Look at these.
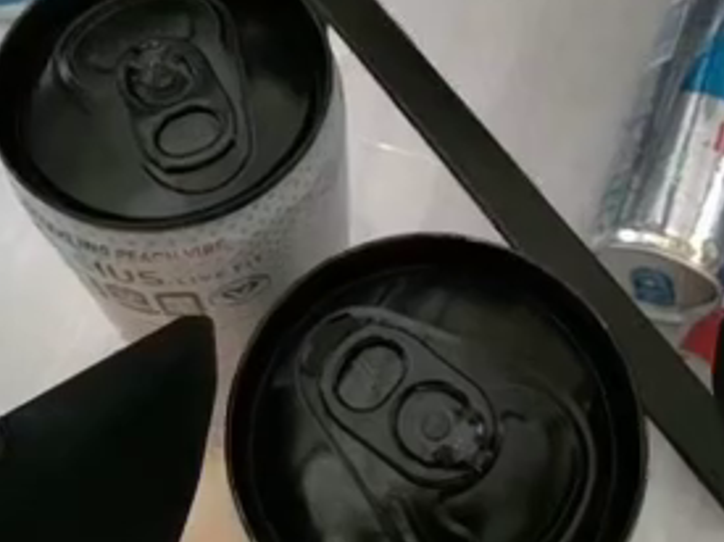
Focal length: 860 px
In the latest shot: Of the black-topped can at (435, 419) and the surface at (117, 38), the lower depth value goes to the black-topped can at (435, 419).
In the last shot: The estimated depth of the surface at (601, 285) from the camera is 14.3 cm.
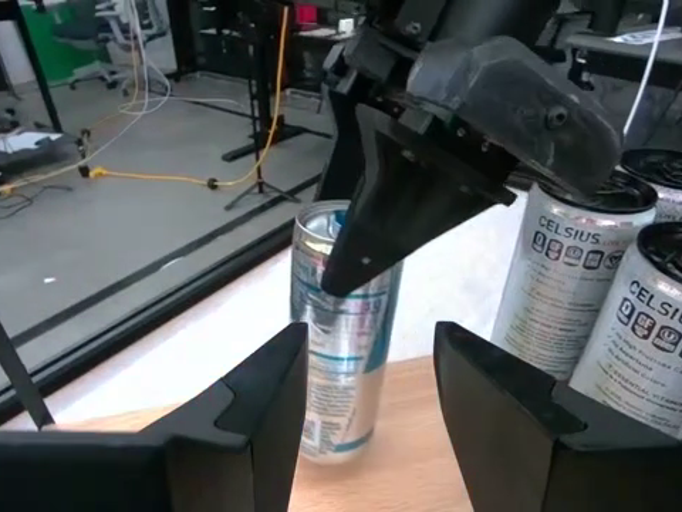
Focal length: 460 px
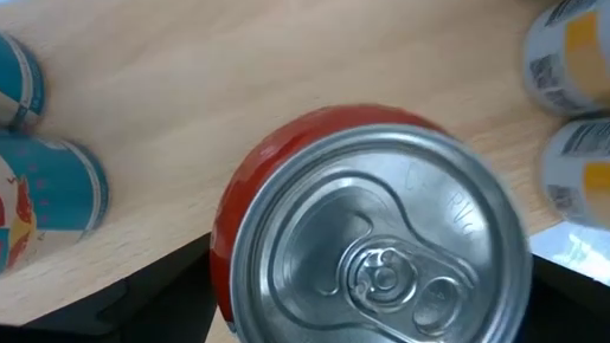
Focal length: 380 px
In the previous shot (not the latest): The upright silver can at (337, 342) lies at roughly 20.6 cm from the camera.
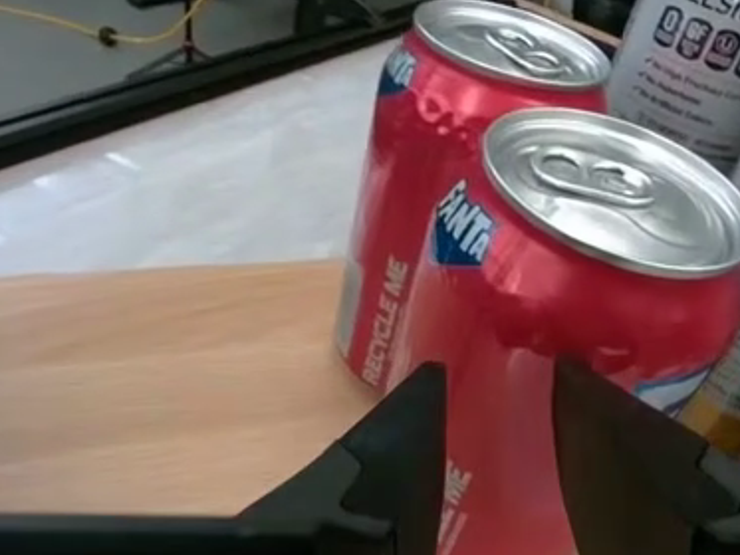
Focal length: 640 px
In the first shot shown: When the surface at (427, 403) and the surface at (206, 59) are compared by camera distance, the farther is the surface at (206, 59).
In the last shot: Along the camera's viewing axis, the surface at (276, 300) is 25.1 cm out.
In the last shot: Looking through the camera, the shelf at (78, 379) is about 21.1 cm away.
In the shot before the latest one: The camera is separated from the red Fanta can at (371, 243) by 7.2 cm.
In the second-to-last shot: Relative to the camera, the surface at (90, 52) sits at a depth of 17.3 cm.
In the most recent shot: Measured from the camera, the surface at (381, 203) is 17.7 cm away.
